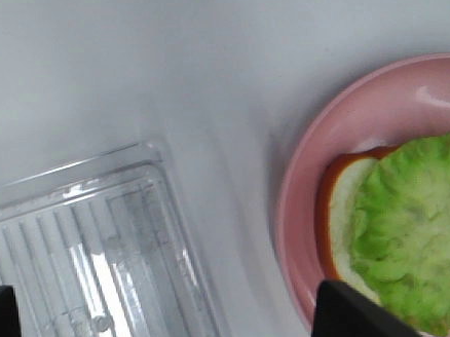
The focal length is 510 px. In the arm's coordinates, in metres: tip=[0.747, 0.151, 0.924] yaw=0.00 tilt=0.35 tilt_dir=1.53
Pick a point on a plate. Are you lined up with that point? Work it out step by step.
Plate: at (429, 95)
Going straight down, the gripper lands at: (152, 233)
Gap right in the image ≈ 0.166 m
Gap up in the image ≈ 0.089 m
Image right, in the arm's axes = (cos(yaw), sin(yaw)) = (cos(0.00), sin(0.00)) = (1.000, 0.000)
Image up, in the arm's axes = (-sin(yaw), cos(yaw)) = (0.000, 1.000)
Move = gap right * image right + gap up * image up = 0.166 * (1.000, 0.000) + 0.089 * (0.000, 1.000) = (0.166, 0.089) m
Target = tip + move = (0.747, 0.151) + (0.166, 0.089) = (0.913, 0.240) m
Length of the move = sqrt(0.166^2 + 0.089^2) = 0.188 m
Lined up (within 0.02 m)? 0.188 >= 0.02, so no
